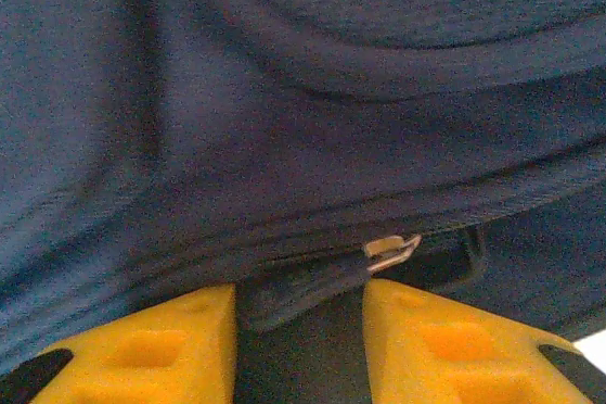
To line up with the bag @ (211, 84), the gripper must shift left.
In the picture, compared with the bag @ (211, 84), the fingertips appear lower.
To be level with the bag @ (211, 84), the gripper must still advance 0.01m.
